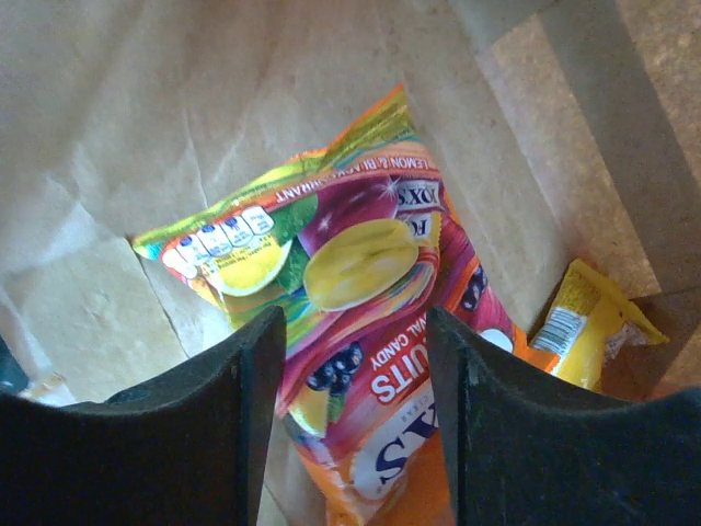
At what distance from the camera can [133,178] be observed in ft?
0.588

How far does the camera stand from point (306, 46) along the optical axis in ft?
0.707

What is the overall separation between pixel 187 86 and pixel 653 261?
0.872 feet

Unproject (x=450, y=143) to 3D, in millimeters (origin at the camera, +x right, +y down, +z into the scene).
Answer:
(52, -70, 240)

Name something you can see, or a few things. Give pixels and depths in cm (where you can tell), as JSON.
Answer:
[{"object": "orange fruit-candy packet", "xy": [362, 263]}, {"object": "yellow packet", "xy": [592, 318], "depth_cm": 23.1}]

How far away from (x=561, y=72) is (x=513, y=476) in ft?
0.812

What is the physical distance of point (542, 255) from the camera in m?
0.253

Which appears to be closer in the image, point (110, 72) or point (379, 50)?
point (110, 72)

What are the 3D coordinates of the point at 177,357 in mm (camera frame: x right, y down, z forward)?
(-74, 37, 176)

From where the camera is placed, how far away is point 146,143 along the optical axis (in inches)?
7.20

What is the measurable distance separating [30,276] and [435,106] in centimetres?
20.7

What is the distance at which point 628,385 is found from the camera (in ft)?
0.863

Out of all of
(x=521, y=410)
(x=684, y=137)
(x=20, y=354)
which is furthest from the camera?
(x=684, y=137)

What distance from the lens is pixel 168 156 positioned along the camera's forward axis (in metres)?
0.185

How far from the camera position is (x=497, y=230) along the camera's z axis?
244 millimetres

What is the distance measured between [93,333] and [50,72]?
10.4 centimetres

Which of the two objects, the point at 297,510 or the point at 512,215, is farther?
the point at 512,215

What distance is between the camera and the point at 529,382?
0.266 feet
